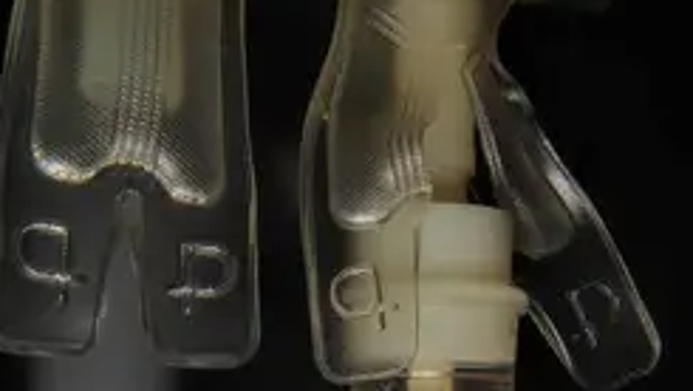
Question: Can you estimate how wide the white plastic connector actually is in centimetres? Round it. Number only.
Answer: 2

